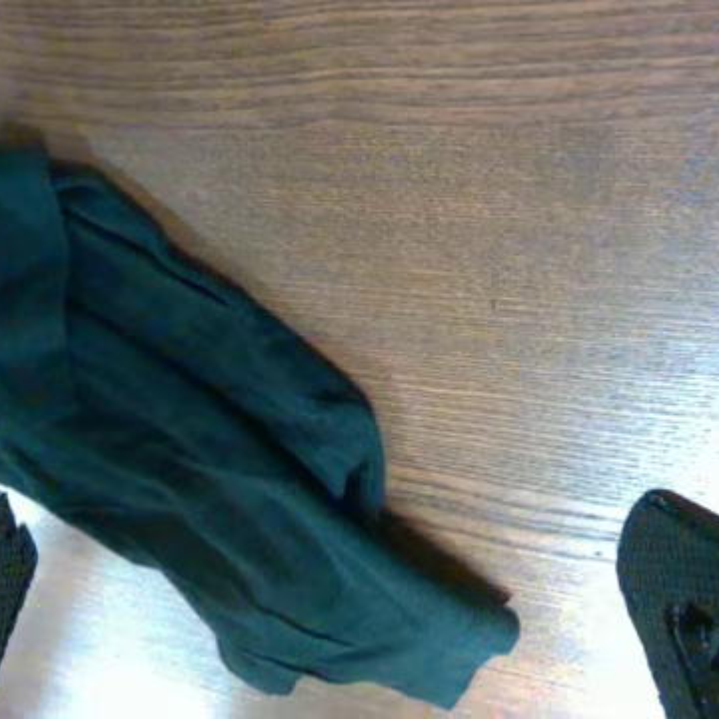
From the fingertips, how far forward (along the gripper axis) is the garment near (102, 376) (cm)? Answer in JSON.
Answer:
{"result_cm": 19.0}
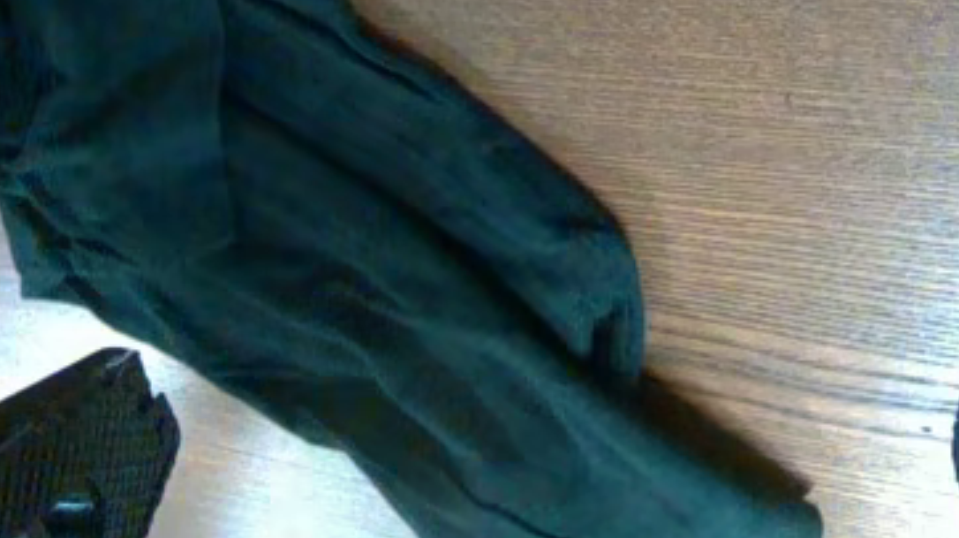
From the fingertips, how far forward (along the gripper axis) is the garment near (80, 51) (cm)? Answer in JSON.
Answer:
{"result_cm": 18.5}
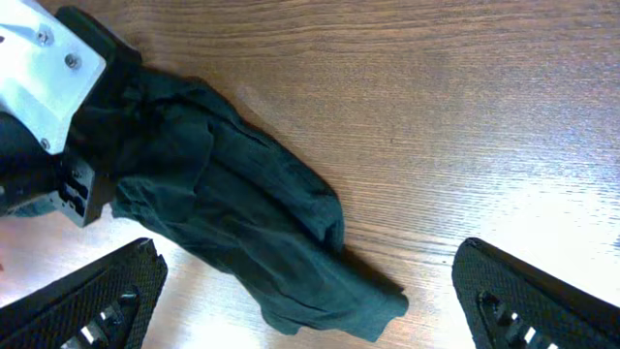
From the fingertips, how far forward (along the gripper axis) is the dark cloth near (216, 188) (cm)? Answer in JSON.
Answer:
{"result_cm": 18.6}
